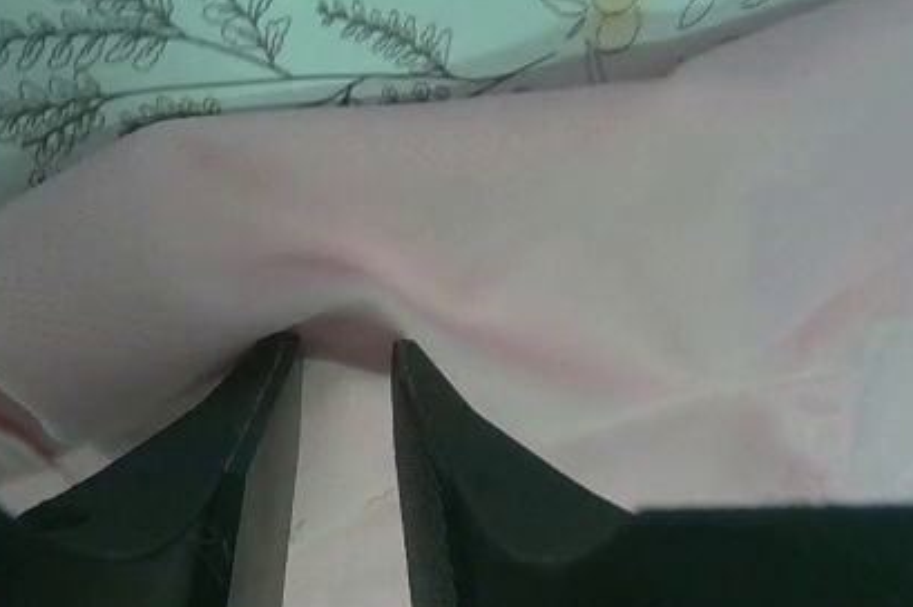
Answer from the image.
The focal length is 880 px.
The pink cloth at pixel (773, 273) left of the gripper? No.
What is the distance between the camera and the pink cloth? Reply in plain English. 7.9 inches, roughly.
